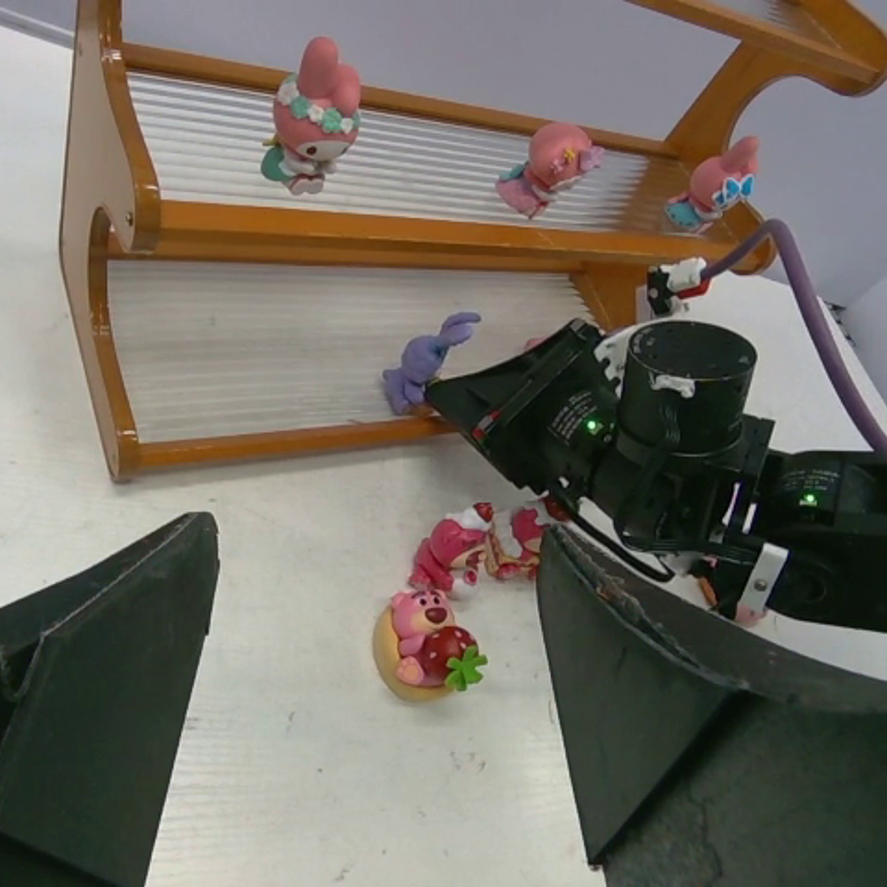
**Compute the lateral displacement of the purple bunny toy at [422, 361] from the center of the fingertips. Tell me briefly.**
Roughly 1.7 centimeters to the right.

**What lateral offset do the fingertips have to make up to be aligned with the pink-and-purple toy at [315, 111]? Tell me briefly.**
3.8 centimeters to the left or so.

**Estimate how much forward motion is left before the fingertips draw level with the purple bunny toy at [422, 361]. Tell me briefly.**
28.8 centimeters more.

